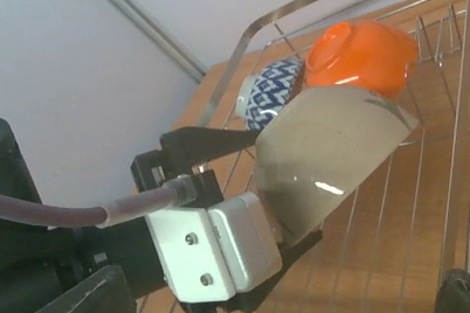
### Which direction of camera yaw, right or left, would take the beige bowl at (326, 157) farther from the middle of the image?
Left

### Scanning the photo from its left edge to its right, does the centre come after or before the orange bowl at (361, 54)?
Before

